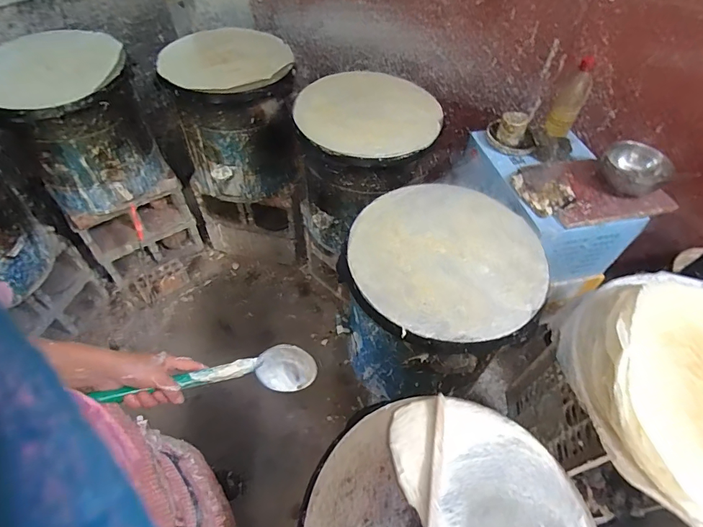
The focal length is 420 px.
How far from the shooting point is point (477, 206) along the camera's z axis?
2.893ft

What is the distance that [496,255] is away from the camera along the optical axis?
32.27 inches

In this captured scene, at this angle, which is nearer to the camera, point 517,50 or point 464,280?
point 464,280

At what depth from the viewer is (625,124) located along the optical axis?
4.467 ft

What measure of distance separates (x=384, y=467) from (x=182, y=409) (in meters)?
1.166

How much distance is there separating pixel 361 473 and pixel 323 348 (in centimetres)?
105.1

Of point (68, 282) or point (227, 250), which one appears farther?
point (227, 250)

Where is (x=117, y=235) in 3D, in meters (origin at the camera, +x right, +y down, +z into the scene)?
(-0.934, -0.114, 1.664)

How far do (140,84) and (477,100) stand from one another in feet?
4.492

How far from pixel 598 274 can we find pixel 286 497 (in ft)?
3.745

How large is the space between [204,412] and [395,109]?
1215 millimetres

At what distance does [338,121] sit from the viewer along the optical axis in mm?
1122

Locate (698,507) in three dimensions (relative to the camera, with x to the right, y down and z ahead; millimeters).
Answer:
(452, 318, 543)

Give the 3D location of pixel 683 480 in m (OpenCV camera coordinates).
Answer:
(0.432, 0.282, 0.542)

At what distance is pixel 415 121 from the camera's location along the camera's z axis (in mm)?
1091

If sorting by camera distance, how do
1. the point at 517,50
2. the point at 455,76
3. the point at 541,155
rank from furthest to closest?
the point at 455,76 → the point at 517,50 → the point at 541,155

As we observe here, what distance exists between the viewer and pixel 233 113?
1.183m

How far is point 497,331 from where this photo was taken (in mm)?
719

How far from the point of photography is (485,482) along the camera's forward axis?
57.6 centimetres

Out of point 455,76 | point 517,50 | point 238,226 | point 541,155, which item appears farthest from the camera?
point 238,226

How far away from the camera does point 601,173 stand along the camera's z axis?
1.000 m

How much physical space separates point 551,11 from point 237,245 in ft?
4.618

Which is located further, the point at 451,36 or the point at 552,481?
the point at 451,36
